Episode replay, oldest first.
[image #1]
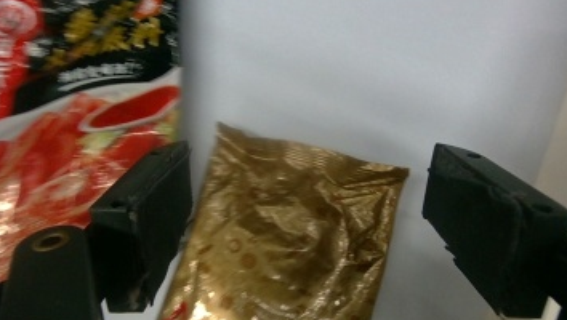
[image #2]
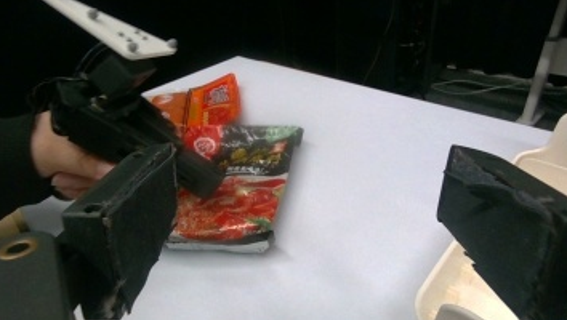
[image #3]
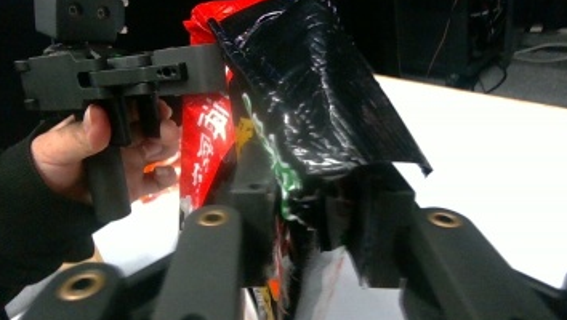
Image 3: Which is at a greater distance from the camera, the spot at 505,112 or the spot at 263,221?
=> the spot at 505,112
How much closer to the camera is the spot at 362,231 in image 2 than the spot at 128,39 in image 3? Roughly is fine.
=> 715 mm
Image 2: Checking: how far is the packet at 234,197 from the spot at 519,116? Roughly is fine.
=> 1808 mm
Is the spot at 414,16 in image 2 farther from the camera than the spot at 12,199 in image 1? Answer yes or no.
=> yes
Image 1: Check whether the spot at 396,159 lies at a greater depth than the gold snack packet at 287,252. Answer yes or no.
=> yes
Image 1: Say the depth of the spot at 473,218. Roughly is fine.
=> 83 mm
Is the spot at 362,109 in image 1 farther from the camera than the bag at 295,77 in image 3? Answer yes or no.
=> yes
